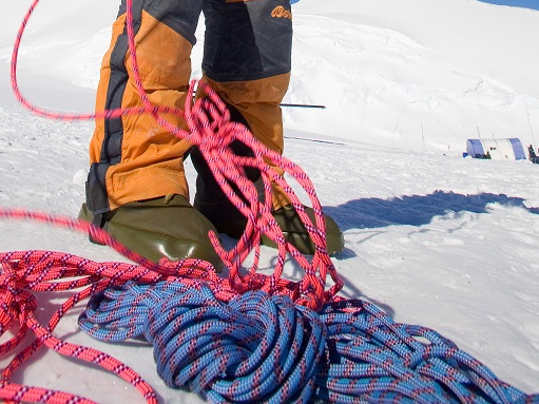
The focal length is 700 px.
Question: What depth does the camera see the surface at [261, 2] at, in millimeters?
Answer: Estimated at 1616 millimeters.

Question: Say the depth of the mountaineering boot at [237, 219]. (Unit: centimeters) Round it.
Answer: 160 centimeters from the camera.

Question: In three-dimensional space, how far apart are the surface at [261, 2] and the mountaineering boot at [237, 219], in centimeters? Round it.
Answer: About 50 centimeters, straight-line.

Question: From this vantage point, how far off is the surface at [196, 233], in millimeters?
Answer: Its depth is about 1362 millimeters.

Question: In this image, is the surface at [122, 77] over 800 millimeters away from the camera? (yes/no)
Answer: yes

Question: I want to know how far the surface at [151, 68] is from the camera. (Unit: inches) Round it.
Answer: That's 58 inches.

